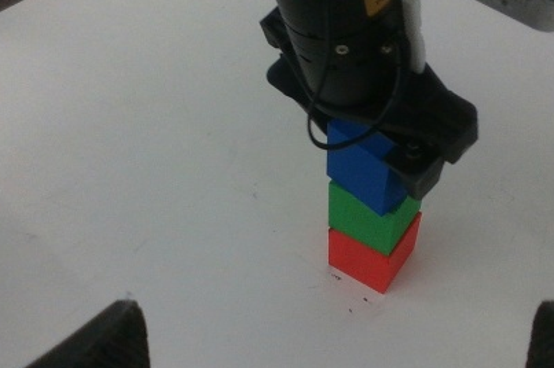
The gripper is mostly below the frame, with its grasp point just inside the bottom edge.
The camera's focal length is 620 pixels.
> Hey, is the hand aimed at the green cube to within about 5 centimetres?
No
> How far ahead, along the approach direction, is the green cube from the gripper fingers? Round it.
Approximately 28 centimetres
